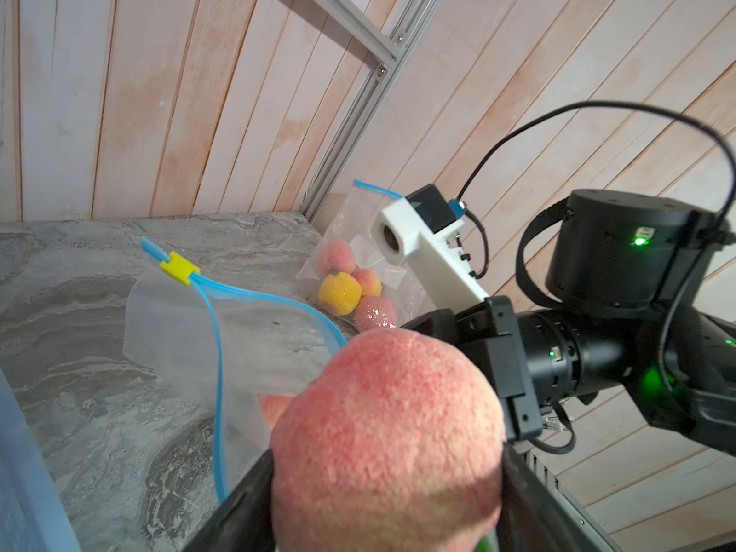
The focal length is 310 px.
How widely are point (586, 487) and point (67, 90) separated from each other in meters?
0.98

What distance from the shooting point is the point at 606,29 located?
457mm

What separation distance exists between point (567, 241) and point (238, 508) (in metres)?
0.20

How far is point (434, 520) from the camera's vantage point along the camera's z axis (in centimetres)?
7.2

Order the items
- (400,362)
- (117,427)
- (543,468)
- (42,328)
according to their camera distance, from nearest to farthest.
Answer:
(400,362) → (117,427) → (42,328) → (543,468)

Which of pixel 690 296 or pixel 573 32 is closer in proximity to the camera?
pixel 690 296

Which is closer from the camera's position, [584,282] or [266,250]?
[584,282]

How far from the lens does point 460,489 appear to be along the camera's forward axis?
0.07m

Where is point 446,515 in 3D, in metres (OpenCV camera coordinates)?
(0.019, 0.054, 0.073)

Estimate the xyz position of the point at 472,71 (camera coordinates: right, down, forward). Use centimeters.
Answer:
(18.7, -34.2, 54.9)

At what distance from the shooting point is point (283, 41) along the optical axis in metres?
0.45

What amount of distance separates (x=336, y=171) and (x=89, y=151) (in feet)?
1.35

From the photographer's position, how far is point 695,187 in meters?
0.45

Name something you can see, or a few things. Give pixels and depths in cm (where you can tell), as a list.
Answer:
- yellow slider (181, 269)
- peach (387, 420): 7.9 cm

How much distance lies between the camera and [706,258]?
148 mm

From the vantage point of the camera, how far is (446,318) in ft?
0.57

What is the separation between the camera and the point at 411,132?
24.34 inches

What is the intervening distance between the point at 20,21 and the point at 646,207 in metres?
0.48
